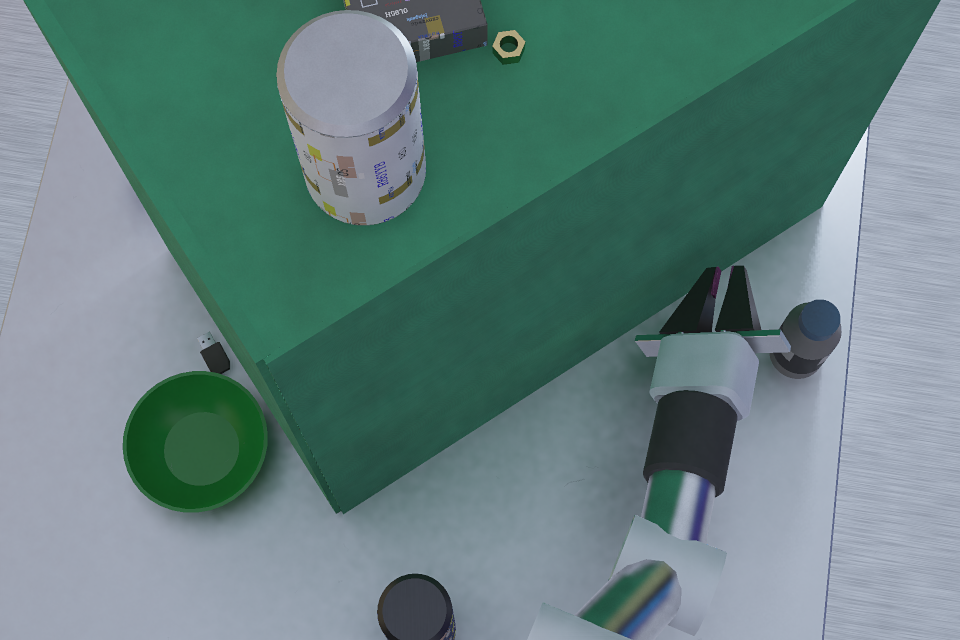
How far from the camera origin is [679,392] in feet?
3.583

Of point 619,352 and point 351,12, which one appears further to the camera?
point 619,352

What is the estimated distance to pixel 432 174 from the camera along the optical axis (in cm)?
81.7

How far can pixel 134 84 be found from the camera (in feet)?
2.735

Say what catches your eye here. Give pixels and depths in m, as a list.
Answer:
- nut (512, 39): 0.836 m
- bottle (808, 338): 1.164 m

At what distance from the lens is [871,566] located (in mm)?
2051

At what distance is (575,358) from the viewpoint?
1.221 meters

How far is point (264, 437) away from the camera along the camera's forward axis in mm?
1193

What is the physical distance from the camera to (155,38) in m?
0.842

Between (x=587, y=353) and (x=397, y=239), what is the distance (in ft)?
1.485

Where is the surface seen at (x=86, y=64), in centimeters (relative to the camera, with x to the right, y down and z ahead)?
(-22.0, -14.3, 83.7)

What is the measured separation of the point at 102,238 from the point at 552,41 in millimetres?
576

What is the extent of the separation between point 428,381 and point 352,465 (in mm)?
115

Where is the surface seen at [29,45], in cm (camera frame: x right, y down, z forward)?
(-68.9, -42.0, 229.4)

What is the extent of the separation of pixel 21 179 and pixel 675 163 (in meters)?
1.543

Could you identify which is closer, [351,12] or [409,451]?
[351,12]

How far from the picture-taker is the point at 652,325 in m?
1.254
